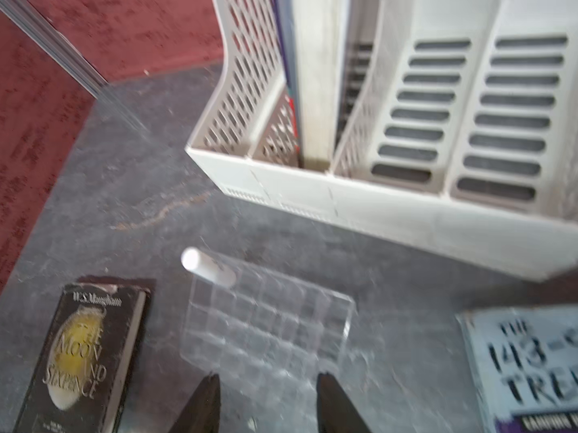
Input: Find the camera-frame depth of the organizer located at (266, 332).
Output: Approx. 28.1 cm
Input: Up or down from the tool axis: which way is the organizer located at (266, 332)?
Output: Down
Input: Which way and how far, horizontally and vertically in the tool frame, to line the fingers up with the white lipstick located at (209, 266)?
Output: 4.9 cm left, then 4.0 cm down
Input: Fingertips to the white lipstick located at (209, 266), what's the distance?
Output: Approx. 15.3 cm
